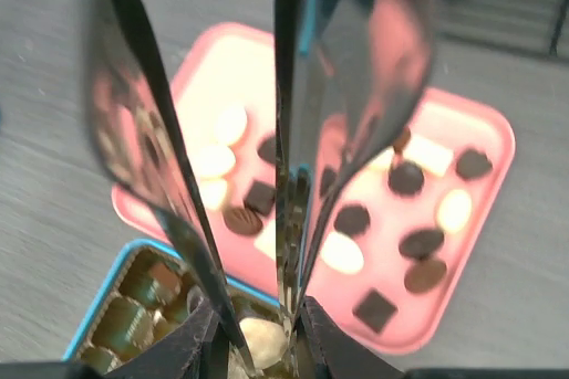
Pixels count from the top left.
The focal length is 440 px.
Estimate the chocolate at [375, 309]'s real width, not how big it looks in the image. I need it in mm. Format: JSON Answer: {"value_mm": 24}
So how far is the pink tray at [228, 69] from the chocolate at [375, 309]? I need it in mm. Format: JSON Answer: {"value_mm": 268}
Range to the chocolate at [375, 309]? I need it in mm. Format: JSON Answer: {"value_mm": 335}
